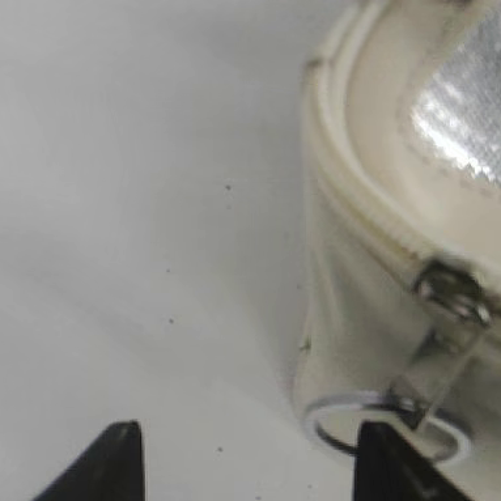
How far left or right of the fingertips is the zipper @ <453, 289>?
3.3 cm right.
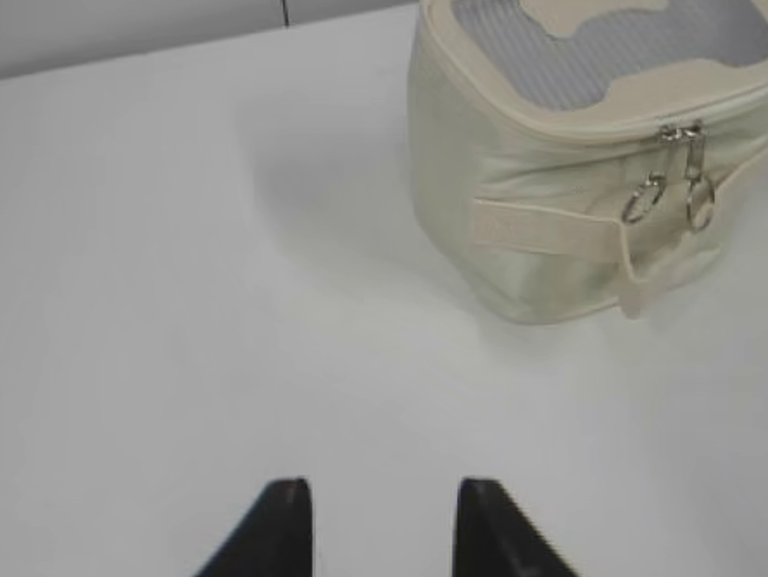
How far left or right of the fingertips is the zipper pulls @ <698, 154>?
14.7 cm right.
